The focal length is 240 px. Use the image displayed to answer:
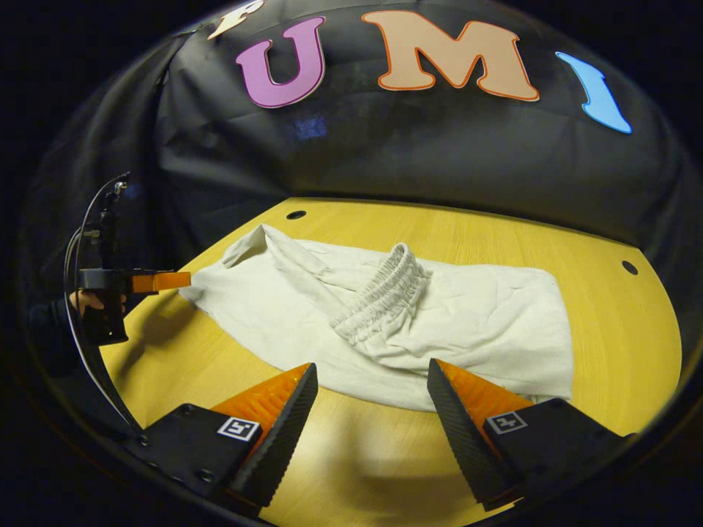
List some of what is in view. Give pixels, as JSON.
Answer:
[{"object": "thin cable", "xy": [75, 241]}]

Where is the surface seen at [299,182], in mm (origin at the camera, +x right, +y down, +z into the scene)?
(-153, -267, 637)

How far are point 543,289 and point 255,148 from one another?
75.3 cm

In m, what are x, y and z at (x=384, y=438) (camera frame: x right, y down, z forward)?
(0.025, 0.172, 0.148)

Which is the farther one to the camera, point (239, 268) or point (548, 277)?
point (239, 268)

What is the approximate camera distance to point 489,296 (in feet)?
0.789

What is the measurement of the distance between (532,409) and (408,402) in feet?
0.443

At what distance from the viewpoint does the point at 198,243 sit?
0.867 m

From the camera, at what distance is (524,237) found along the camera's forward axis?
397 millimetres

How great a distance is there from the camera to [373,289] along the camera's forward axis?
23.4 centimetres

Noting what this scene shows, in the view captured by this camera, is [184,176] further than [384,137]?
Yes

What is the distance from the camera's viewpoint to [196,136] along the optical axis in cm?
53.5

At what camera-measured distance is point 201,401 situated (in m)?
0.186

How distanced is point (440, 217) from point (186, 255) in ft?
3.196

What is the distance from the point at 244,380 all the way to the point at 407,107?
24.24 inches

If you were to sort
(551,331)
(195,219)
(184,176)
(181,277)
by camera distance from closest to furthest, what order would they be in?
(551,331) → (181,277) → (184,176) → (195,219)

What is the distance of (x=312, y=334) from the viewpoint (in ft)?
0.846

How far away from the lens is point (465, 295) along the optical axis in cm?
25.2
